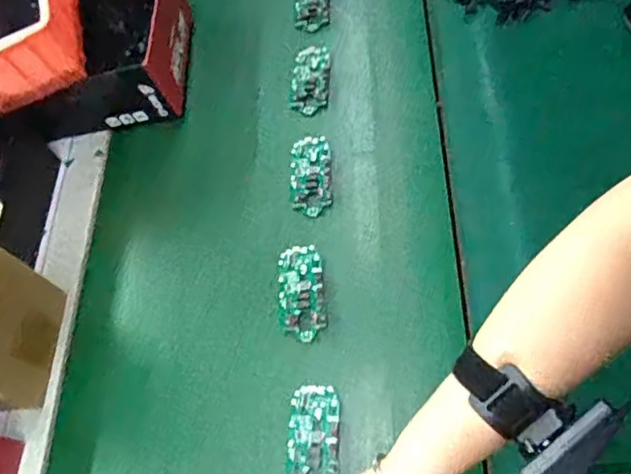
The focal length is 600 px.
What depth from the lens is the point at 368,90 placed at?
2.257 feet

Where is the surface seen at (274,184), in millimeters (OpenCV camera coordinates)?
(-45, -58, 659)

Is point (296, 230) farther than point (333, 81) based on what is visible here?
No

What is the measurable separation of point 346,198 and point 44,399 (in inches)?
14.25

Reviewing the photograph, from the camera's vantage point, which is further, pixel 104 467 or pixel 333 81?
pixel 333 81

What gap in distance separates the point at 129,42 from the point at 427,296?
49.5 centimetres

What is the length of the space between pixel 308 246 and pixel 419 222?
4.69 inches

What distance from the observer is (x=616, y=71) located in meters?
0.728

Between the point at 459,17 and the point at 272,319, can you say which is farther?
the point at 459,17

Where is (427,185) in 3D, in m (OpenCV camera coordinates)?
(0.120, -0.055, 0.648)

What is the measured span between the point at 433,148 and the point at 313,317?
0.238 m

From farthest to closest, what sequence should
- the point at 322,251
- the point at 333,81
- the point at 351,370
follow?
the point at 333,81 → the point at 322,251 → the point at 351,370

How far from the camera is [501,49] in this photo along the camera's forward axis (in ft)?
2.372

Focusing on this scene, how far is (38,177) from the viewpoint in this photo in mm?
707

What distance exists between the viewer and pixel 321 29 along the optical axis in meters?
0.751

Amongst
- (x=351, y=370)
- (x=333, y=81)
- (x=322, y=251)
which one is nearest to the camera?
(x=351, y=370)

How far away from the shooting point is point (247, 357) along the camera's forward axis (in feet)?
1.947

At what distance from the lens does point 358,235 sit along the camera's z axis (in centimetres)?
61.4

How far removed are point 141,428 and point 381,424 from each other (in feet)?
0.795

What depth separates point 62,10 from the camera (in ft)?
2.126

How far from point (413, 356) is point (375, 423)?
0.072 meters

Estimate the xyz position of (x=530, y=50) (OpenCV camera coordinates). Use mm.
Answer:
(256, -222, 720)

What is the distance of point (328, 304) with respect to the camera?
58.3 centimetres
